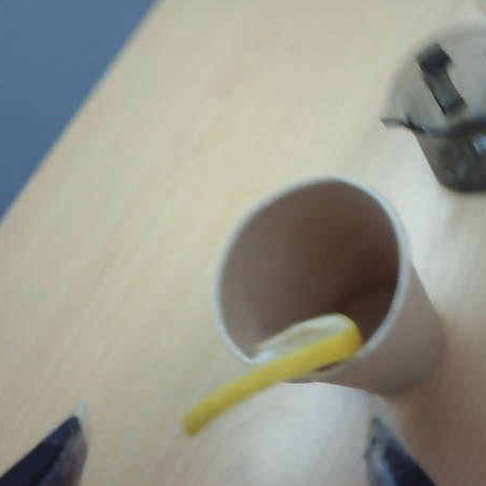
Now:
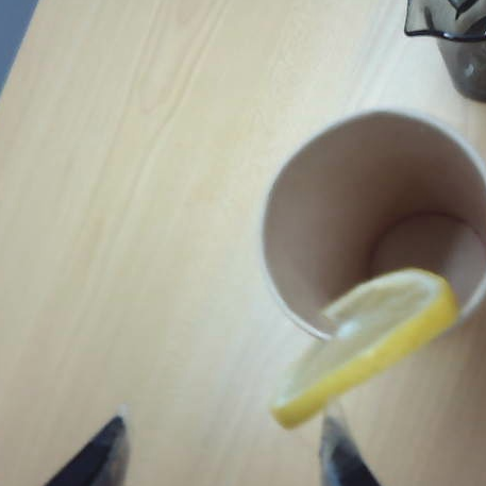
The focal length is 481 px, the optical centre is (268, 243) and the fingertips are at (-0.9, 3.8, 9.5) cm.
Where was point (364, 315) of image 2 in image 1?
[282, 346]
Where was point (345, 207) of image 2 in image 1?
[307, 264]
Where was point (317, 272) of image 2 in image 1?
[272, 316]
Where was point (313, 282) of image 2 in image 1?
[262, 322]
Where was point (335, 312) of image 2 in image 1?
[269, 345]
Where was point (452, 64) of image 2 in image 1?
[427, 154]
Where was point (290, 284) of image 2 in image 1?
[238, 317]
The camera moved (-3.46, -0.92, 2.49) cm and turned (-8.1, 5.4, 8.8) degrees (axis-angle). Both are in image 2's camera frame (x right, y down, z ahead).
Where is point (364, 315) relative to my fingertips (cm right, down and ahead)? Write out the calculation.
In image 1: (282, 346)
Lens distortion: small
With the camera's turn undone = (282, 346) rotated by (8.1, -5.4, -8.8) degrees = (247, 277)
Disparity in x = 247 − 364 = -117 px
Pixels from centre = 247 − 268 = -21 px
Depth = (focal length × move right − pixels from centre × move ahead) ÷ disparity = (481 × (-3.46) − (-21) × 2.49) ÷ (-117) = (-1664.26 − (-52.29)) ÷ (-117) = -1611.97 ÷ (-117) = 13.8 cm
Right of the camera = (x − centre x) × depth ÷ focal length = (364 − 268) × 13.8 ÷ 481 = 2.8 cm
Down from the camera = (y − centre y) × depth ÷ focal length = (315 − 243) × 13.8 ÷ 481 = 2.1 cm
Offset = (right, down, depth) − fingertips = (2.8, 2.1, 13.8) − (-0.9, 3.8, 9.5) = (3.7, -1.7, 4.3) cm
Between the fingers? no
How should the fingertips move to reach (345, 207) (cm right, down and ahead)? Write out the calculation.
In image 1: (307, 264)
Lens distortion: small
With the camera's turn undone = (307, 264) rotated by (8.1, -5.4, -8.8) degrees = (259, 193)
Disparity in x = 259 − 345 = -86 px
Pixels from centre = 259 − 268 = -9 px
Depth = (focal length × move right − pixels from centre × move ahead) ÷ disparity = (481 × (-3.46) − (-9) × 2.49) ÷ (-86) = (-1664.26 − (-22.41)) ÷ (-86) = -1641.85 ÷ (-86) = 19.1 cm
Right of the camera = (x − centre x) × depth ÷ focal length = (345 − 268) × 19.1 ÷ 481 = 3.1 cm
Down from the camera = (y − centre y) × depth ÷ focal length = (207 − 243) × 19.1 ÷ 481 = -1.4 cm
Offset = (right, down, depth) − fingertips = (3.1, -1.4, 19.1) − (-0.9, 3.8, 9.5) = (4.0, -5.2, 9.6) cm
Between the fingers? no
